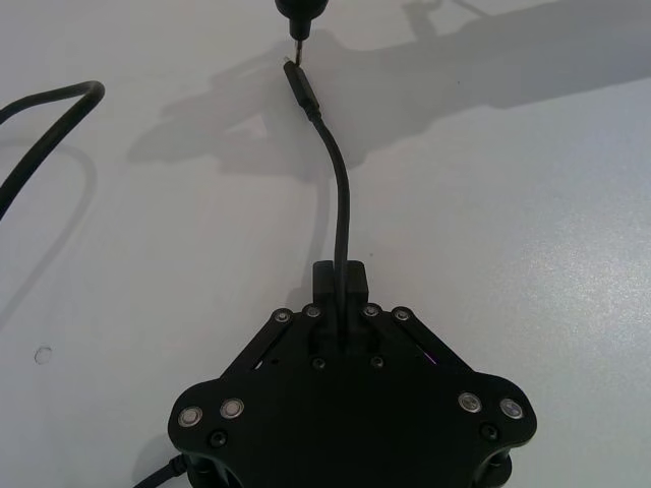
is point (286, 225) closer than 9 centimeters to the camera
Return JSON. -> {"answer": false}
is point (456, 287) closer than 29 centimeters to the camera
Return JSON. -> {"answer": true}
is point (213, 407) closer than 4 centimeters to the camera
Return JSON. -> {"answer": false}
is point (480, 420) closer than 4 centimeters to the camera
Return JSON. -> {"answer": false}
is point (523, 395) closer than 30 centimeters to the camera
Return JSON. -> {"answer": true}
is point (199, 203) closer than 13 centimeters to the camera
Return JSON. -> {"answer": false}
